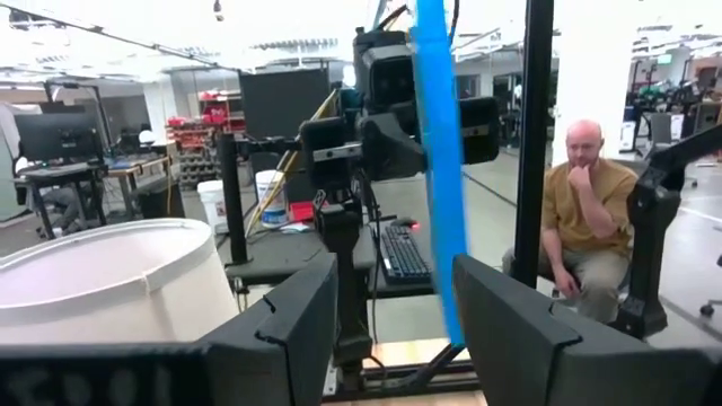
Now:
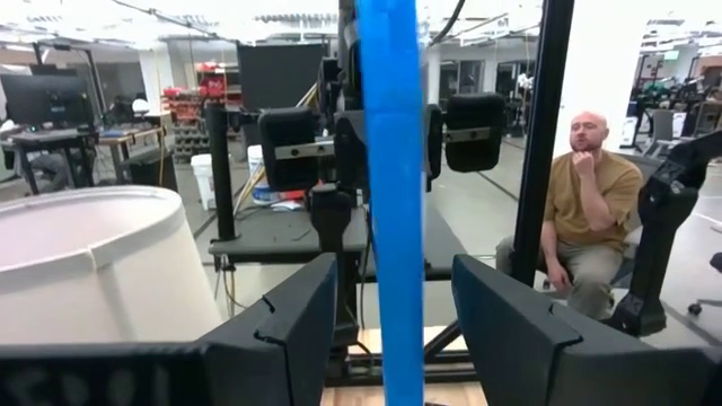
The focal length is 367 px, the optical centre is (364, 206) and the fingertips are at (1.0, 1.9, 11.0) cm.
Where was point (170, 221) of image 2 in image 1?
[204, 249]
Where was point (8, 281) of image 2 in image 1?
[78, 305]
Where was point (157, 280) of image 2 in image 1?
[197, 302]
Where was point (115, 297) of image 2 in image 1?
[165, 319]
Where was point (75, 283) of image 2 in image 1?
[132, 306]
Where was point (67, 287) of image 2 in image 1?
[126, 309]
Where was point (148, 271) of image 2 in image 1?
[189, 294]
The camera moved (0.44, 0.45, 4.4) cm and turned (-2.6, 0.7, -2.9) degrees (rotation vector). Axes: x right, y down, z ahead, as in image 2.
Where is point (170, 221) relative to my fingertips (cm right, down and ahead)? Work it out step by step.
Match in image 1: (204, 249)
Lens distortion: small
Without the rotation = (204, 249) rotated by (2.6, -0.7, 2.9) degrees = (198, 224)
Shift in x = 198 - 170 = 28 px
Pixels from centre = 198 - 364 = -166 px
Depth = (focal length * move right - pixels from centre * move ahead) / shift = (367 * 0.44 - (-166) * 4.4) / 28 = (161.48 - (-730.4)) / 28 = 891.88 / 28 = 31.9 cm
Right of the camera = (x - centre x) * depth / focal length = (170 - 364) * 31.9 / 367 = -16.9 cm
Down from the camera = (y - centre y) * depth / focal length = (221 - 206) * 31.9 / 367 = 1.3 cm
Offset = (right, down, depth) - fingertips = (-16.9, 1.3, 31.9) - (1.0, 1.9, 11.0) = (-17.9, -0.6, 20.9) cm
Would closing now pinch that exact spot? no
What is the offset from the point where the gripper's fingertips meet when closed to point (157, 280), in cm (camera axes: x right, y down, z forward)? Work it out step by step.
Match in image 1: (197, 302)
Lens distortion: small
Without the rotation = (197, 302) rotated by (2.6, -0.7, 2.9) degrees = (189, 276)
Shift in x = 189 - 157 = 32 px
Pixels from centre = 189 - 364 = -175 px
Depth = (focal length * move right - pixels from centre * move ahead) / shift = (367 * 0.44 - (-175) * 4.4) / 32 = (161.48 - (-770)) / 32 = 931.48 / 32 = 29.1 cm
Right of the camera ≈ -16.6 cm
Down from the camera ≈ 5.9 cm
Offset = (right, down, depth) - fingertips = (-16.6, 5.9, 29.1) - (1.0, 1.9, 11.0) = (-17.6, 4.0, 18.1) cm
Would closing now pinch that exact spot? no
